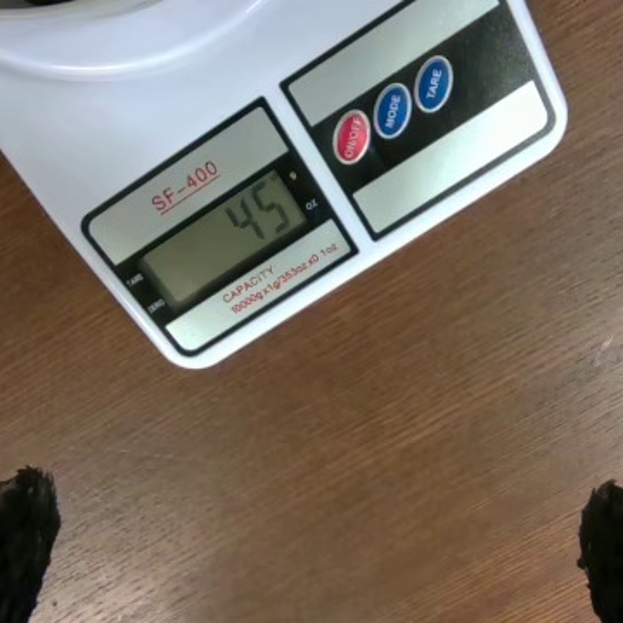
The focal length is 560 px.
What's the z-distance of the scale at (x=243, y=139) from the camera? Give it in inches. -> 6.6
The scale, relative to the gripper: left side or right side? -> left
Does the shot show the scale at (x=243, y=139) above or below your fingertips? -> above
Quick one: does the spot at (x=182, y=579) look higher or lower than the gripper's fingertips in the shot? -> lower
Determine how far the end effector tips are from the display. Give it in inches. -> 4.1
